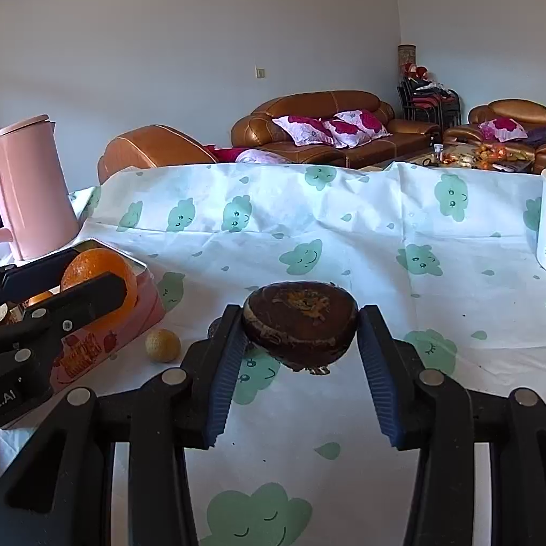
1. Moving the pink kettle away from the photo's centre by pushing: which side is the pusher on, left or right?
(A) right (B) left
A
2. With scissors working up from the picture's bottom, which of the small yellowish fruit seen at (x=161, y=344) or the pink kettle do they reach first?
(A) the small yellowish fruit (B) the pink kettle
A
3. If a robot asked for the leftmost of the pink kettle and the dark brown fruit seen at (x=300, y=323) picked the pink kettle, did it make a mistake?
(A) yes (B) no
B
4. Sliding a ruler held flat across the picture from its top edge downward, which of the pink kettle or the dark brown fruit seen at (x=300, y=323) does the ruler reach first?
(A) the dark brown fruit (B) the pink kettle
B
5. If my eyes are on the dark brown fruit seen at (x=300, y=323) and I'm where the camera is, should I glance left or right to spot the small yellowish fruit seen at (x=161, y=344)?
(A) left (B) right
A
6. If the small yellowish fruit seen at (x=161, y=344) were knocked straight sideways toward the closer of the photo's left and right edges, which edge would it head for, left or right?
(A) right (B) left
B
